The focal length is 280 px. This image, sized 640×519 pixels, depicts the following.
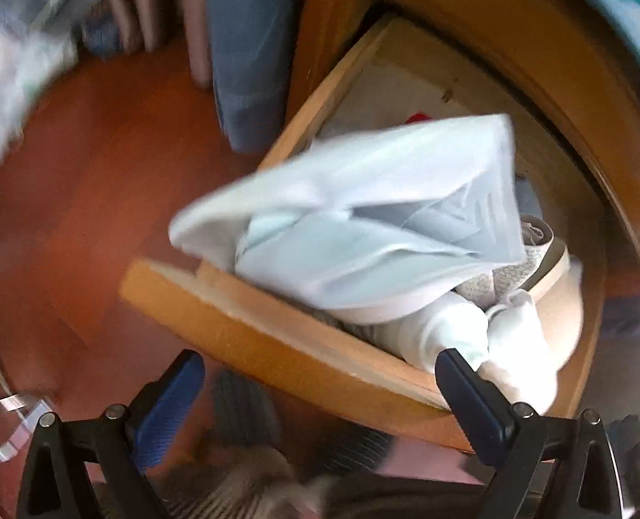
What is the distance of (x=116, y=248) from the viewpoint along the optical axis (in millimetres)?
429

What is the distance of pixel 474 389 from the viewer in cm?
7.6

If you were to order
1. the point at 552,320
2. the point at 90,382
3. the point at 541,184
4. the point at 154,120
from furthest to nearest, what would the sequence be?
the point at 154,120, the point at 90,382, the point at 541,184, the point at 552,320

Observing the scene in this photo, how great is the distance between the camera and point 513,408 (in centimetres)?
6.3

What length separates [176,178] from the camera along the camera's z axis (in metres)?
0.470

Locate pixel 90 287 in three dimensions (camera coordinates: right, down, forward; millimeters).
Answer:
(-442, 50, 409)

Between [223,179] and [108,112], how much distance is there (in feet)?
1.229

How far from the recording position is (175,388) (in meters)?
0.077

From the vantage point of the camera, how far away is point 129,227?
0.439 m

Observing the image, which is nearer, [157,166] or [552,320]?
[552,320]

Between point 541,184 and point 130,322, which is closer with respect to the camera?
point 541,184

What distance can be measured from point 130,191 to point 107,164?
10.0 centimetres

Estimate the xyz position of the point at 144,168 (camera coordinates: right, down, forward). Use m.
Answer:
(-0.346, -0.183, 0.459)

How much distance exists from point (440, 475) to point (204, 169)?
881 mm

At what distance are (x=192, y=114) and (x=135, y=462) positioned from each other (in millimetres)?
614

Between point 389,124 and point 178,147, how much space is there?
0.429 m

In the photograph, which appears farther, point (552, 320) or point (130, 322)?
point (130, 322)

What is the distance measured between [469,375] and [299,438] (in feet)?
1.548

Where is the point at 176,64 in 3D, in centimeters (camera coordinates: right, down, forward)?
(-34.9, -48.1, 49.9)

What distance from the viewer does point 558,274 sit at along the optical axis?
18.8 centimetres

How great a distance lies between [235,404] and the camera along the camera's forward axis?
0.390m

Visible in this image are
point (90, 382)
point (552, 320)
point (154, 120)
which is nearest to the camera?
point (552, 320)

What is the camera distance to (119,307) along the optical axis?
0.418 metres
